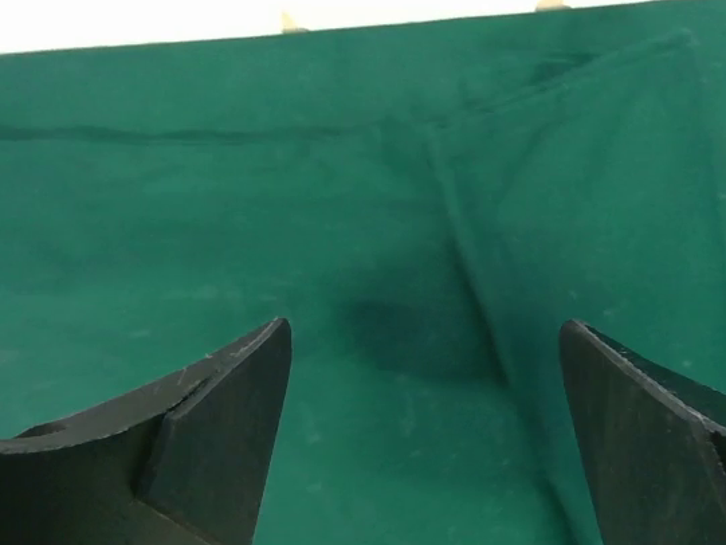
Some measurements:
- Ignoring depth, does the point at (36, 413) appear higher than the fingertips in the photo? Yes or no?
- no
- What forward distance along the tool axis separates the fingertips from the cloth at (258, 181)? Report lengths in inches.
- 3.4 inches
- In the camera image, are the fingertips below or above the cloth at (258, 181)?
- below
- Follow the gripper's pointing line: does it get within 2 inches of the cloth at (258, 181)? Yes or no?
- no
